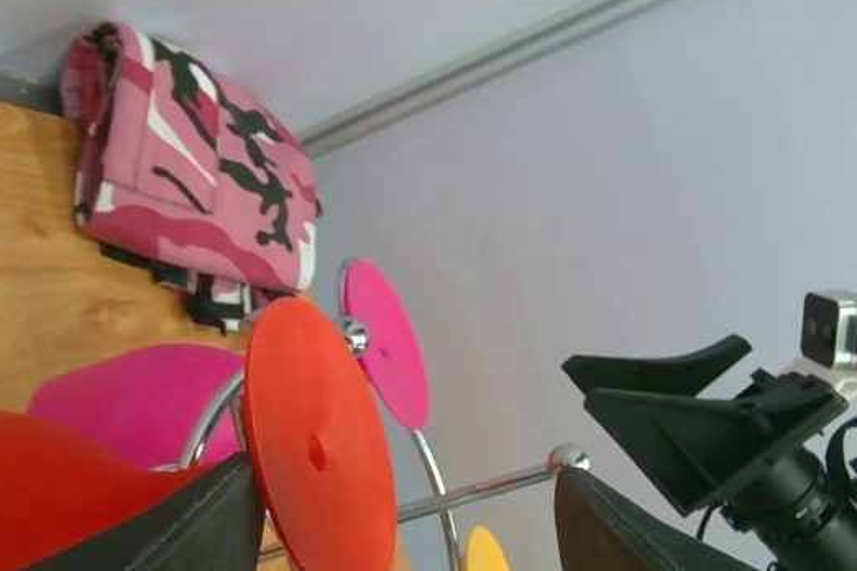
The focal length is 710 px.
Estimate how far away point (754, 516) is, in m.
0.40
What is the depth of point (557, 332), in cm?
83.5
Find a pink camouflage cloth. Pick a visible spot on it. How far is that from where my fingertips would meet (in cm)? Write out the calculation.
Where the fingertips would meet: pixel (406, 469), depth ~ 14.9 cm
Pink camouflage cloth: pixel (196, 202), depth ~ 54.4 cm
Forward = object depth - fingertip depth = 54.4 - 14.9 = 39.5 cm
Right of the fingertips ~ -16.4 cm
Down from the fingertips ~ -15.6 cm
Distance = sqrt(forward**2 + right**2 + down**2) = sqrt(39.5**2 + (-16.4)**2 + (-15.6)**2) = 45.5 cm
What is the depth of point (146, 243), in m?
0.52
